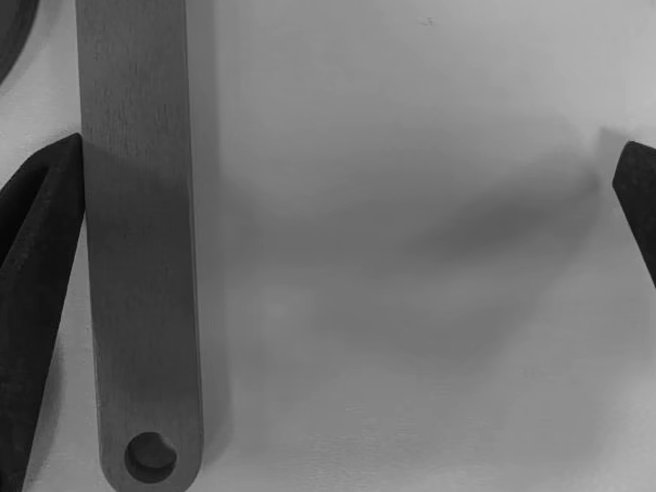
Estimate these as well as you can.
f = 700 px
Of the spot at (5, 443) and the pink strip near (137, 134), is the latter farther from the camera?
yes
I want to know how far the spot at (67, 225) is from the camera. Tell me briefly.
I'd estimate 10.4 cm.
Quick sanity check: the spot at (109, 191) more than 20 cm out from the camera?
no
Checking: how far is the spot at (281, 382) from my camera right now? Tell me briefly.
Its depth is about 12.6 cm.
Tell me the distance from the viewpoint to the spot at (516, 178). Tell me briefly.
The depth is 12.5 cm.
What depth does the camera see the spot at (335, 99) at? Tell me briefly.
Its depth is about 12.1 cm.
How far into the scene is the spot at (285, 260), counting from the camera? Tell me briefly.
Around 12.4 cm.
